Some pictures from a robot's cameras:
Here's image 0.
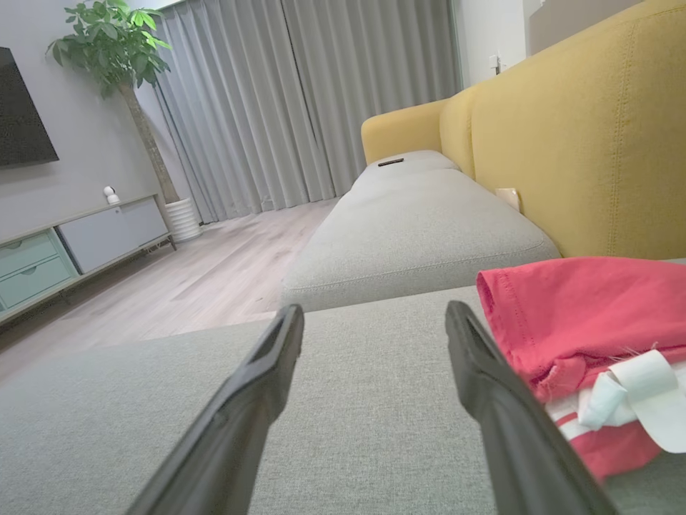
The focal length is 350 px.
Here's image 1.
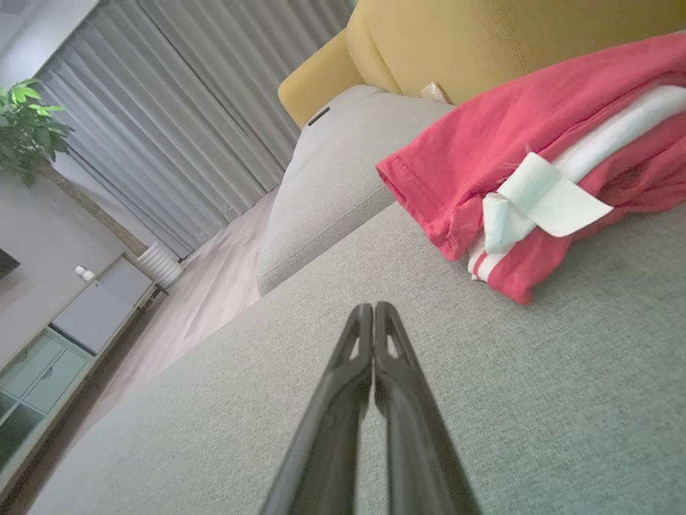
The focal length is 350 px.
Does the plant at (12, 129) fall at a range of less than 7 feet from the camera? no
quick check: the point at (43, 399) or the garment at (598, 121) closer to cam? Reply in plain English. The garment at (598, 121) is closest.
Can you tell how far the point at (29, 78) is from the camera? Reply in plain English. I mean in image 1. About 11.0 feet from the camera.
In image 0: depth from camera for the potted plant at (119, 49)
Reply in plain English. Approximately 9.6 feet.
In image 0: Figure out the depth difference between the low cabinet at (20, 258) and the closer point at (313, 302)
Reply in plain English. 4.1 feet.
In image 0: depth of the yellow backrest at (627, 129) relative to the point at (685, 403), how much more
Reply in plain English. Something like 1.0 feet.
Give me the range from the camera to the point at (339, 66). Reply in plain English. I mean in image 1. That's 8.5 feet.
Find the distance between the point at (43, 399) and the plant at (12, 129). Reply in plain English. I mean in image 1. The distance is about 6.8 feet.
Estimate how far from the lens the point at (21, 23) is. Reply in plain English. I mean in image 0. Roughly 8.4 feet from the viewpoint.
